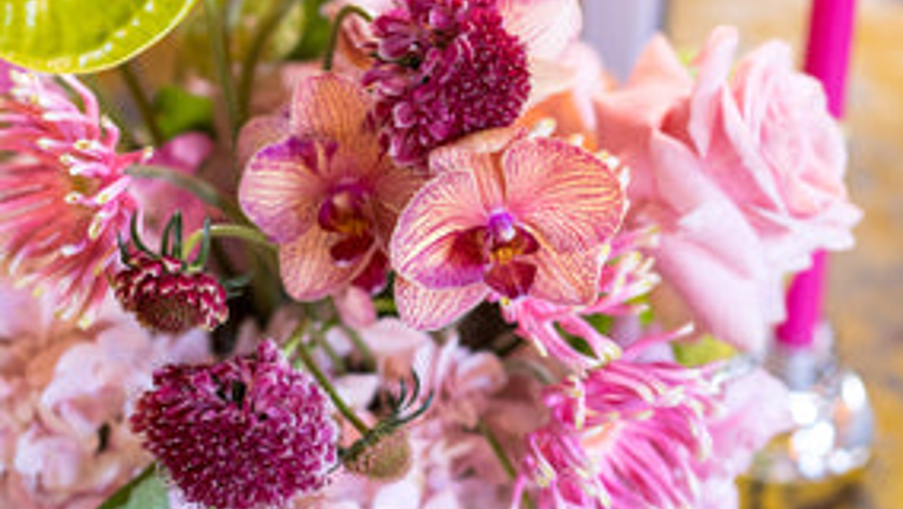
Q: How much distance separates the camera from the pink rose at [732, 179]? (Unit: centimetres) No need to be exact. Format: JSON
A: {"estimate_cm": 67}
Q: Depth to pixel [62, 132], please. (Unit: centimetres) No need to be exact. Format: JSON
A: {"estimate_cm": 63}
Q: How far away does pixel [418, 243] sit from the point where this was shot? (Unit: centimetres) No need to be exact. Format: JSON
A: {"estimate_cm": 61}
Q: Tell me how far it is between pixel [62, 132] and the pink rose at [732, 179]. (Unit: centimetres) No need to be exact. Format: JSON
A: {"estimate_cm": 18}
